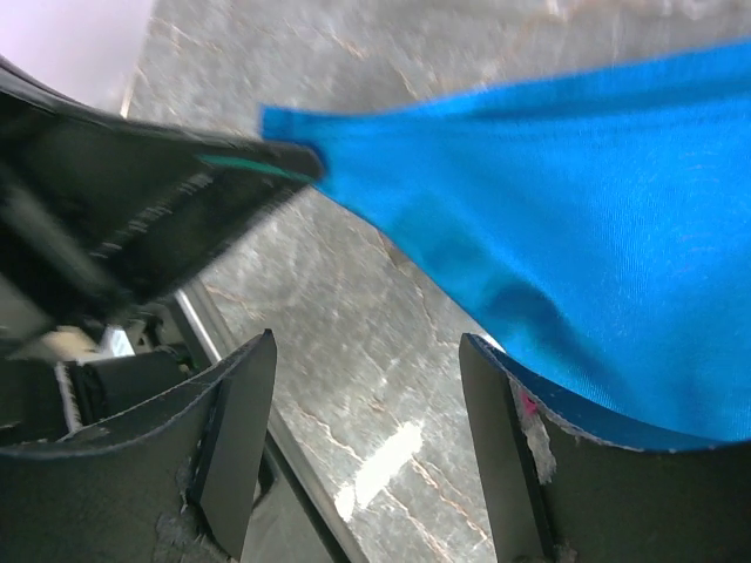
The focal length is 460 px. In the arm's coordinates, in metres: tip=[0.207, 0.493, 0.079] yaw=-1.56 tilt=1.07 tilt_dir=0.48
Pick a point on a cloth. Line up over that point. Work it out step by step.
Cloth: pixel (575, 208)
Spot straight below the gripper: (457, 334)
Error right in the image ≈ 0.052 m
Error up in the image ≈ 0.046 m
Image right, in the arm's axes = (cos(yaw), sin(yaw)) = (cos(-1.56), sin(-1.56)) = (0.011, -1.000)
Image up, in the arm's axes = (-sin(yaw), cos(yaw)) = (1.000, 0.011)
Move = error right * image right + error up * image up = 0.052 * (0.011, -1.000) + 0.046 * (1.000, 0.011) = (0.047, -0.051) m
Target = tip + move = (0.207, 0.493) + (0.047, -0.051) = (0.254, 0.442) m
Distance to move = sqrt(0.047^2 + (-0.051)^2) = 0.069 m
Lined up before moving (within 0.02 m)? 0.069 >= 0.02, so no
